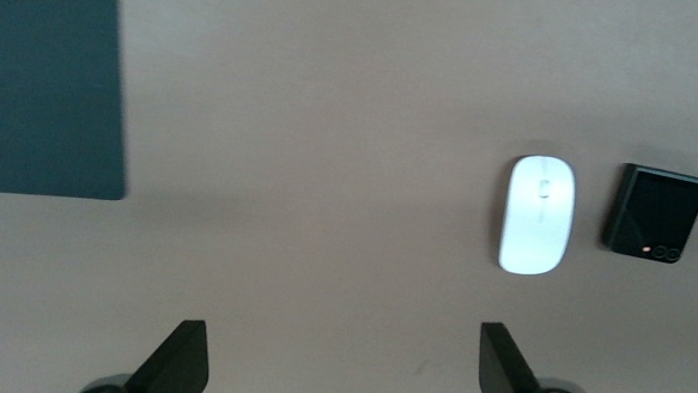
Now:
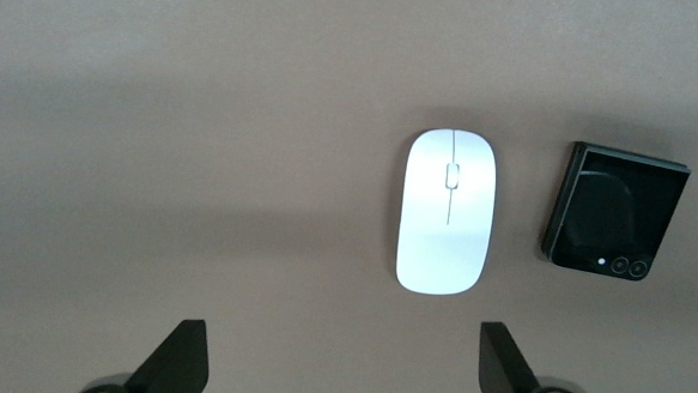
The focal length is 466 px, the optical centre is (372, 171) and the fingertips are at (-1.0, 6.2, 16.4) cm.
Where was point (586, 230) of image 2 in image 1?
[636, 226]
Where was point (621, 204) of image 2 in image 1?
[661, 207]
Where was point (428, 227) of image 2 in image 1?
[526, 225]
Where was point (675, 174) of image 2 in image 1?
out of view
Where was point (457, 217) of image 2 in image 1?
[546, 217]
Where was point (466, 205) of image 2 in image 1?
[552, 209]
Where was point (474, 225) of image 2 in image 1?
[558, 223]
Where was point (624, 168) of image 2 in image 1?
[662, 182]
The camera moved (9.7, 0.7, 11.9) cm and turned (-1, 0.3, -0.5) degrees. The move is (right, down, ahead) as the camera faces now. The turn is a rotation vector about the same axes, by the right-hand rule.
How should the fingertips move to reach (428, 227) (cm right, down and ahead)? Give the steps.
In image 1: (526, 225)
Lens distortion: small
With the camera's turn undone = (526, 225) rotated by (1, -0.3, 0.5) degrees = (523, 218)
Disparity in x = 523 - 428 = 95 px
Pixels from centre = 523 - 372 = 151 px
Depth = (focal length * move right - pixels from centre * move ahead) / disparity = (466 * 9.7 - 151 * 11.9) / 95 = (4520.2 - 1796.9) / 95 = 2723.3 / 95 = 28.7 cm
Right of the camera = (x - centre x) * depth / focal length = (428 - 372) * 28.7 / 466 = 3.4 cm
Down from the camera = (y - centre y) * depth / focal length = (227 - 171) * 28.7 / 466 = 3.4 cm
From the fingertips = (right, down, depth) - fingertips = (3.4, 3.4, 28.7) - (-1.0, 6.2, 16.4) = (4.4, -2.8, 12.3) cm
Between the fingers? no
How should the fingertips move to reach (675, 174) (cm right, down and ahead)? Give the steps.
In image 1: out of view, so can't triangulate
Depth by eye: about 28.5 cm
Right of the camera: about 18.8 cm
Down from the camera: about 0.2 cm
From the fingertips = (right, down, depth) - fingertips = (18.8, 0.2, 28.5) - (-1.0, 6.2, 16.4) = (19.8, -6.0, 12.1) cm
Between the fingers? no
